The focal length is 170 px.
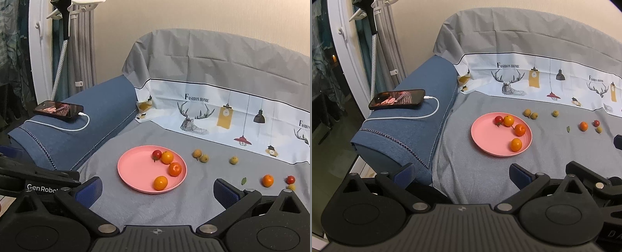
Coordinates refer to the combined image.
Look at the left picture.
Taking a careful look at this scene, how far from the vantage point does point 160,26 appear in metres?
0.884

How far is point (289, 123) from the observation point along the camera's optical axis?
639 mm

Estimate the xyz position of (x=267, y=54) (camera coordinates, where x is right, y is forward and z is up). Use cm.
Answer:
(52.7, 63.9, 35.0)

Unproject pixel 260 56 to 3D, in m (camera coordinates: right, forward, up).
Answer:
(0.493, 0.652, 0.338)

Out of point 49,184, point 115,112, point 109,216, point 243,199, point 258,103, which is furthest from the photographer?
point 258,103

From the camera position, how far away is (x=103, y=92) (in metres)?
0.647

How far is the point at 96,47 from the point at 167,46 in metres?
0.604

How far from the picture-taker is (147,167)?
508 mm

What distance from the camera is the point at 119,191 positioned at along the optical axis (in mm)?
418

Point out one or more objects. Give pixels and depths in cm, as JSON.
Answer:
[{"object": "pink plate", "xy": [137, 173], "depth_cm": 48.0}, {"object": "phone", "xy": [59, 111], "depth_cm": 44.3}, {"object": "red cherry tomato", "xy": [156, 154], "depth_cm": 53.3}, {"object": "printed cloth", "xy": [240, 113], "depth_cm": 73.3}, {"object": "small leaf", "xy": [243, 180], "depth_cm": 46.1}]

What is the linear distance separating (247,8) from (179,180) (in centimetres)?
90.8

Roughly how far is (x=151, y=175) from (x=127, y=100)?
367mm

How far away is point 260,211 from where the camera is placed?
7.1cm

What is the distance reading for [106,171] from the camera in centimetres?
47.3

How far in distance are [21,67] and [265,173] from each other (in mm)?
2227

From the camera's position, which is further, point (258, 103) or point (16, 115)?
point (16, 115)

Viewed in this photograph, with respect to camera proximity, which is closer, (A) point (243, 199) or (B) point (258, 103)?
(A) point (243, 199)

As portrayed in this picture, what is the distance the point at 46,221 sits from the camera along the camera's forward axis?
51mm
